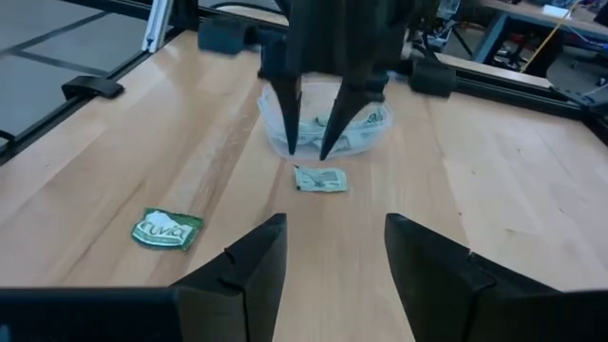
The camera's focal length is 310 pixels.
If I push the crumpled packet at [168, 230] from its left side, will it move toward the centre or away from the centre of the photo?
toward the centre

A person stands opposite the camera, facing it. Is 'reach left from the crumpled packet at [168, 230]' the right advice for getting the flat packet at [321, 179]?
yes

